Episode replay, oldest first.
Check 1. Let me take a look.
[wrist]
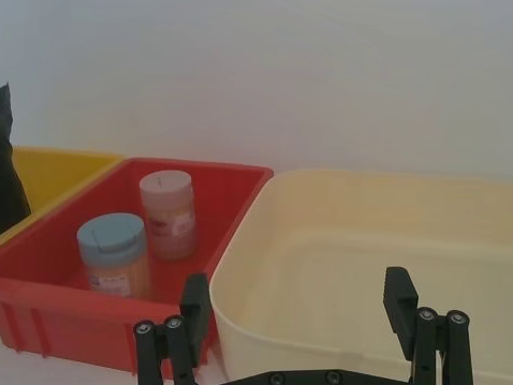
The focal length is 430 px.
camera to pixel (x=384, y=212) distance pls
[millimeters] 447 millimeters
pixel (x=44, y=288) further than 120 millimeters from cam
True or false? True
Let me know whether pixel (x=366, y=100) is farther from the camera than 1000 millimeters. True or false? False
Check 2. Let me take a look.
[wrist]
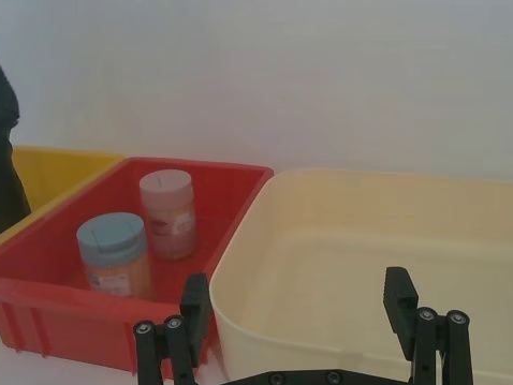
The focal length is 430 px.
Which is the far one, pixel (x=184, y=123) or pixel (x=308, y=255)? Pixel (x=184, y=123)
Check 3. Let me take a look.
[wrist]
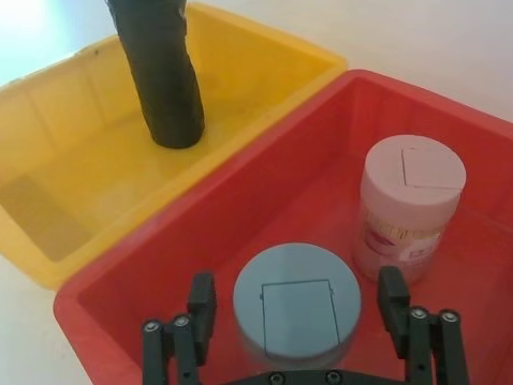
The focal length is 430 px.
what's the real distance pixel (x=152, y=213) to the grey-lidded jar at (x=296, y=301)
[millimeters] 91 millimeters
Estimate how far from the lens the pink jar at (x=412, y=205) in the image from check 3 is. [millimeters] 193 millimeters
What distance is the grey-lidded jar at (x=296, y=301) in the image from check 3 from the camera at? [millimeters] 161 millimeters
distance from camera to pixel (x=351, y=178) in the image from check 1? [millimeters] 441 millimeters
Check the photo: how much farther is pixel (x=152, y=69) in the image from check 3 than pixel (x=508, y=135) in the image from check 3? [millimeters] 49 millimeters
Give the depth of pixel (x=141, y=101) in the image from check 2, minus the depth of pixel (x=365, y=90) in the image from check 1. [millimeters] 77 millimeters
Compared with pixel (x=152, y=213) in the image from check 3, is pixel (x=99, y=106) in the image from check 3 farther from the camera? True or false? True
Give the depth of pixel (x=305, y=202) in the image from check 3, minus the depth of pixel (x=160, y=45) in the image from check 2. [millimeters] -219 millimeters
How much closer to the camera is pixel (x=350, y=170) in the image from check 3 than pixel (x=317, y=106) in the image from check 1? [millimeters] 181 millimeters
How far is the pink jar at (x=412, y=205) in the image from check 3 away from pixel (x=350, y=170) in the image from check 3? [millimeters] 131 millimeters
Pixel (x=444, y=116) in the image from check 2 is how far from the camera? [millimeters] 469 millimeters
